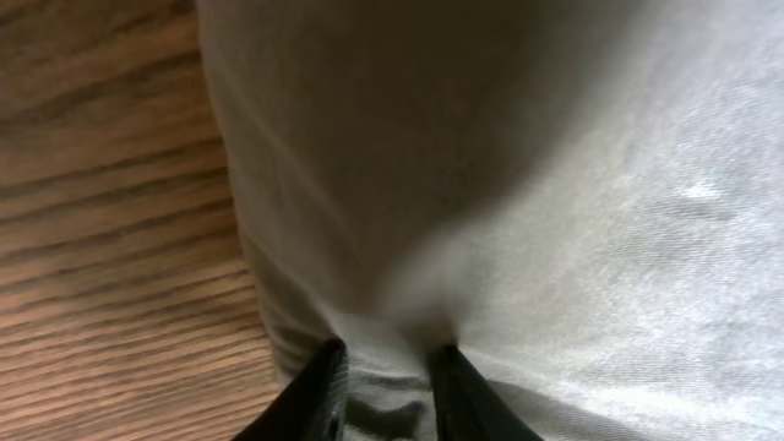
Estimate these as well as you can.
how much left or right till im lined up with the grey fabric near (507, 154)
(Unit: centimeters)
right 2.2 centimeters
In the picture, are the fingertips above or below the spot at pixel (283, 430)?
above
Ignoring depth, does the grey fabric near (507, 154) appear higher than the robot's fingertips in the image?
yes
